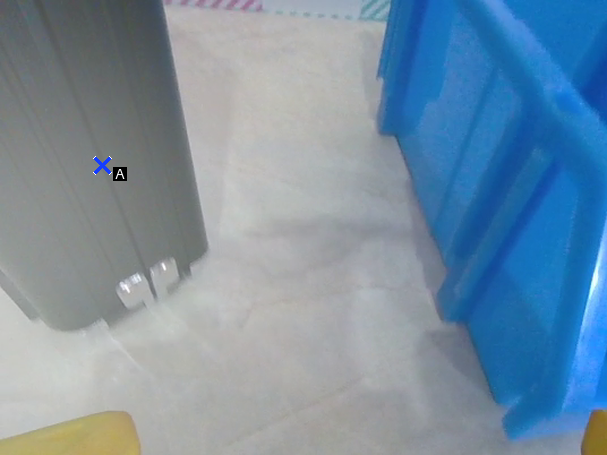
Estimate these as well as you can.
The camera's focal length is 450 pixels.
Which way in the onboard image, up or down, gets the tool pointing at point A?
up
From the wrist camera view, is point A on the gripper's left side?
yes
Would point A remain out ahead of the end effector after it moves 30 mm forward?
yes
